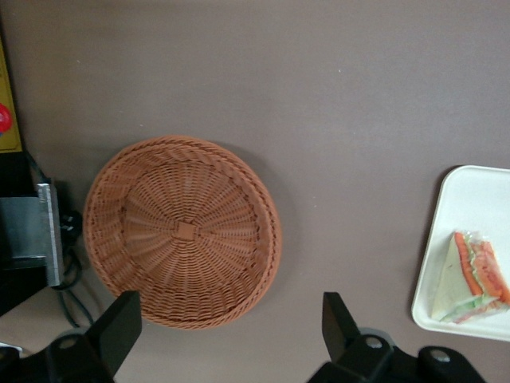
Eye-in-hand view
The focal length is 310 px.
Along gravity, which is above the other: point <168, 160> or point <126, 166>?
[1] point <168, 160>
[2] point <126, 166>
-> [2] point <126, 166>
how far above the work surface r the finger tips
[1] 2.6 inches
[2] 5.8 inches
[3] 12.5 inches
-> [3] 12.5 inches
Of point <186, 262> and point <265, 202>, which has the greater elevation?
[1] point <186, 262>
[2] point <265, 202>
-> [2] point <265, 202>
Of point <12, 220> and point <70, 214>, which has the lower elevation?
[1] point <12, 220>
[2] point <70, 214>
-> [2] point <70, 214>
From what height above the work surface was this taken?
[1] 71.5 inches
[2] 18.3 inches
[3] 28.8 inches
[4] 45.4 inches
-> [2] 18.3 inches
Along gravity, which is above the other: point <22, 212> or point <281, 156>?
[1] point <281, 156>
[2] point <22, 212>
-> [2] point <22, 212>
